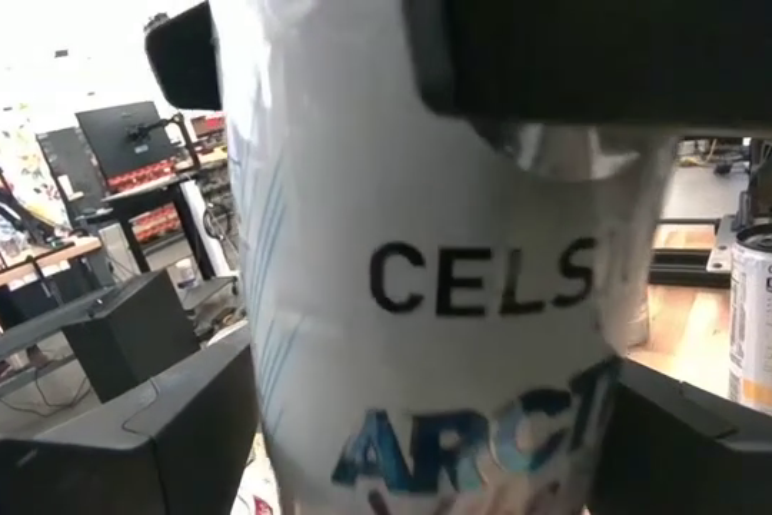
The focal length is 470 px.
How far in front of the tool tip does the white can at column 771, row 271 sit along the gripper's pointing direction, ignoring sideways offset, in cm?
19
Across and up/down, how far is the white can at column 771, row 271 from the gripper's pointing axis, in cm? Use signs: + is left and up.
(-27, -6)
